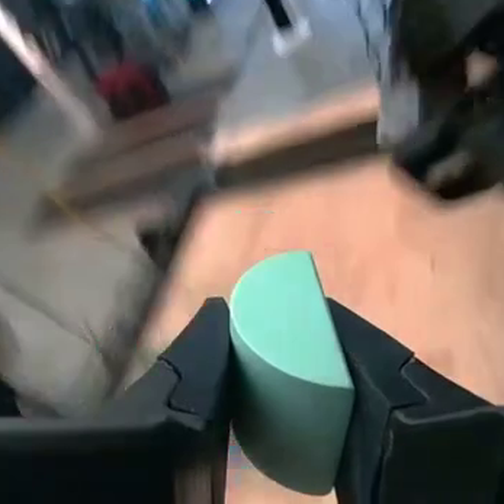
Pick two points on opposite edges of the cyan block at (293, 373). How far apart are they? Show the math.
True size ≈ 1.9 cm
Endpoints: (240, 376), (349, 371)
Size in the image = √((349 − 240)² + (376 − 371)²) = 109 px
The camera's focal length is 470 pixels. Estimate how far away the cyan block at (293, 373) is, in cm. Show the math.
Depth = focal length × true size ÷ size in the image = 470 × 1.9 ÷ 109 = 8.2 cm
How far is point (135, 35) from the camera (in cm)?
425.3
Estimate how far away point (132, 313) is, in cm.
60.2
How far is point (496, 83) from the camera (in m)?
0.239
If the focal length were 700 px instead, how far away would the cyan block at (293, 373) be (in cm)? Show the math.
Depth = focal length × true size ÷ size in the image = 700 × 1.9 ÷ 109 = 12.2 cm
